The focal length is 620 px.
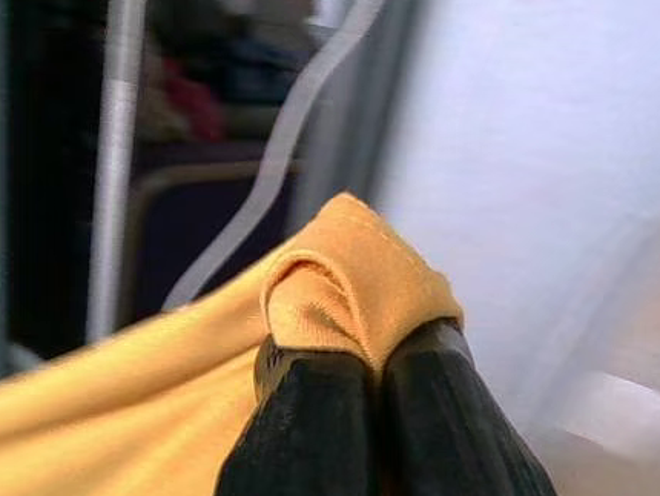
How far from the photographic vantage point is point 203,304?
0.340 feet

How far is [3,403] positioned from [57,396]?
1.2 centimetres

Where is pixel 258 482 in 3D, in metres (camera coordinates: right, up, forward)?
(-0.007, -0.023, 0.060)

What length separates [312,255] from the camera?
81mm

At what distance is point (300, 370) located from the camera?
69 millimetres

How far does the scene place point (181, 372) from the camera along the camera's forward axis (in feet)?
0.341

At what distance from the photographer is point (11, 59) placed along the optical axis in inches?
38.96

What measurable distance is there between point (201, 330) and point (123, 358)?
0.61 inches

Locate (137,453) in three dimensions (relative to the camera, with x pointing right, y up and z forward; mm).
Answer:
(-33, -35, 103)

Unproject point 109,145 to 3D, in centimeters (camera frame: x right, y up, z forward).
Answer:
(-37.4, 17.3, 105.0)

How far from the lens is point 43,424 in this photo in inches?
4.22

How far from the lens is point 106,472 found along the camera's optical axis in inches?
4.06

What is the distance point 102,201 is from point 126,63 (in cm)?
24.3

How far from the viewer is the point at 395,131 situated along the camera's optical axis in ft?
2.715

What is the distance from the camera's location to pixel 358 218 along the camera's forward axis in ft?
0.295

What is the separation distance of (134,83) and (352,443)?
1045 millimetres

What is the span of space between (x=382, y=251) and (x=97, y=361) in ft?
0.184
